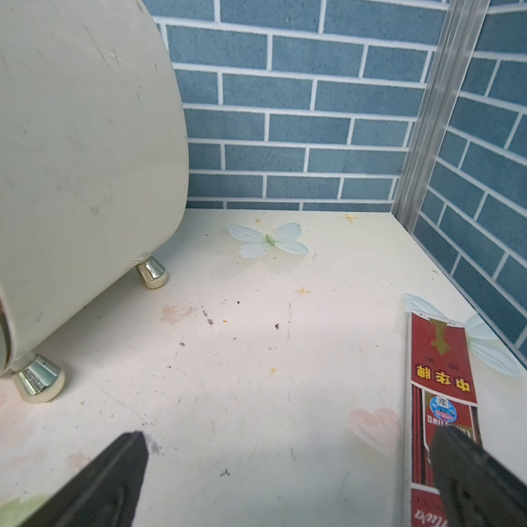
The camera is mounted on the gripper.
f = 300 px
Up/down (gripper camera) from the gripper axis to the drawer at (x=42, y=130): Up
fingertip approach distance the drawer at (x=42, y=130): 88 millimetres
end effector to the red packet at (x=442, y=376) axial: 121 millimetres
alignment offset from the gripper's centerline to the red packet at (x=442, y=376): 130 millimetres to the right and 94 millimetres down
